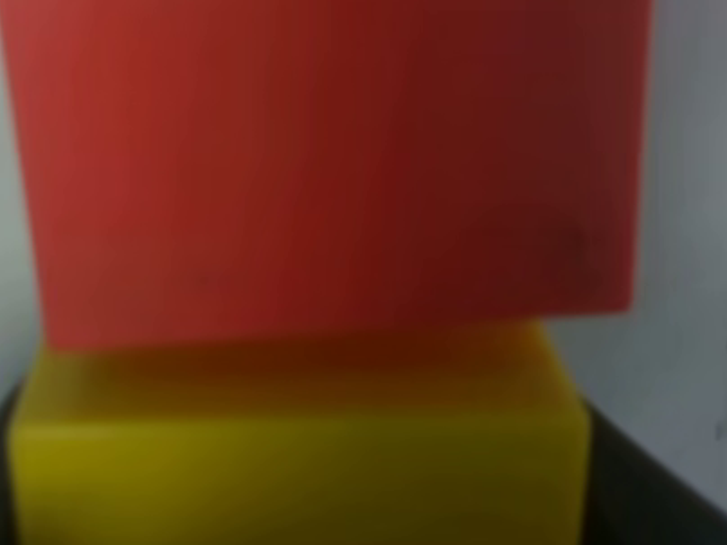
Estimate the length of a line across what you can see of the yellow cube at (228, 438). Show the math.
Physical size ≈ 4.6 cm
Edge pixels: (8, 438), (589, 438)
Size in the image = 589 - 8 = 581 px
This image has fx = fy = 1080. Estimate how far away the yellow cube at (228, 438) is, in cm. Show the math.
Distance = focal length * physical size / size in the image = 1080 * 4.6 / 581 = 8.6 cm
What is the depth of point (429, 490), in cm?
8.7
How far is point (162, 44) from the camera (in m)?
0.074
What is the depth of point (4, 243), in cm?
11.0
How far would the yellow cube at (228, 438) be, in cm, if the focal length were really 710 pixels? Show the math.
Distance = focal length * physical size / size in the image = 710 * 4.6 / 581 = 5.6 cm
